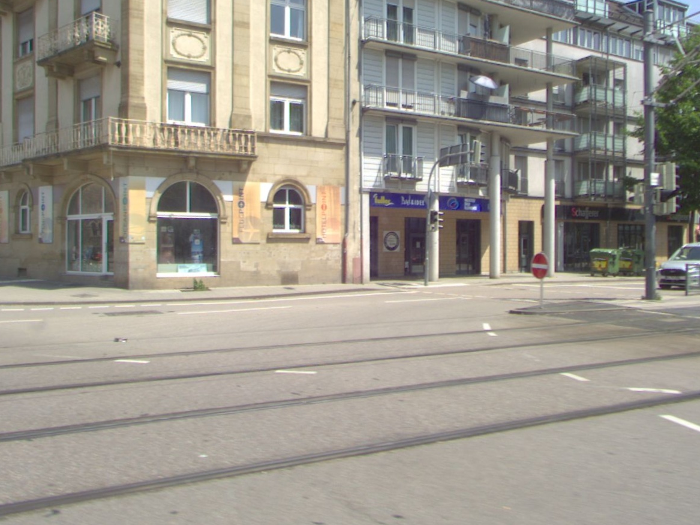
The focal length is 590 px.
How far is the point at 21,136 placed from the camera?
25.1 metres

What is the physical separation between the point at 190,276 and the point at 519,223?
22.5 metres

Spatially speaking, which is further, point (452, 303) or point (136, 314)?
point (452, 303)

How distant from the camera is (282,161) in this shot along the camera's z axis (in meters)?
22.7

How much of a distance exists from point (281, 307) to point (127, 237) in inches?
292

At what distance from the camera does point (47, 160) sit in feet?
70.4

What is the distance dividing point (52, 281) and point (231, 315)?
12.8m

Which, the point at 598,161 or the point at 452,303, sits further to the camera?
the point at 598,161

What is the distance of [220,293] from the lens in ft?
66.9

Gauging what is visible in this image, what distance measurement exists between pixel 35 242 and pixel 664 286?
25116 mm

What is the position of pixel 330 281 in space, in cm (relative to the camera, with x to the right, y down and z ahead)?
(-80, 73, 2386)

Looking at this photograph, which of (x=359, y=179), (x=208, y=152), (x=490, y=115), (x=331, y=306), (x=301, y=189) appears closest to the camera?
(x=331, y=306)

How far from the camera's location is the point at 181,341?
9430mm

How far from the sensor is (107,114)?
20.8 metres

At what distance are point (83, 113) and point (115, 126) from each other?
2622 millimetres

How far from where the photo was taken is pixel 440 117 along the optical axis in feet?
85.0

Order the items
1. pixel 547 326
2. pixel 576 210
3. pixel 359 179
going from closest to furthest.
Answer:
pixel 547 326 < pixel 359 179 < pixel 576 210

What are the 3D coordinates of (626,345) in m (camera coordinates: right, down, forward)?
(4.23, 1.22, 9.19)

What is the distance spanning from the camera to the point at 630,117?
3928 centimetres

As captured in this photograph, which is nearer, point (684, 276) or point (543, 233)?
point (684, 276)

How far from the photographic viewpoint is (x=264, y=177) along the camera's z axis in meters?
22.4

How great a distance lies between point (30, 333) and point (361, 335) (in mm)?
5799

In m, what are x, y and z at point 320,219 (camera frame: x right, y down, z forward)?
(-1.22, -1.65, 23.52)
